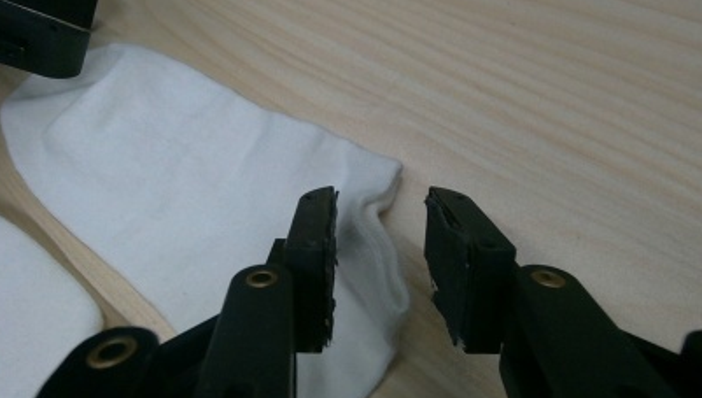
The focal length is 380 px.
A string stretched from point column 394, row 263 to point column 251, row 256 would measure 4.3 cm.
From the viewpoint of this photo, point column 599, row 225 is 12.0 cm away.
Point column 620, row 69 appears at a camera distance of 14.0 cm.
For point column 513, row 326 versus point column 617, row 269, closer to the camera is point column 513, row 326.
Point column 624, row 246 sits 11.7 cm from the camera.
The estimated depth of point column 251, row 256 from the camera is 11.5 cm.
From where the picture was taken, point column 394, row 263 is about 10.8 cm away.
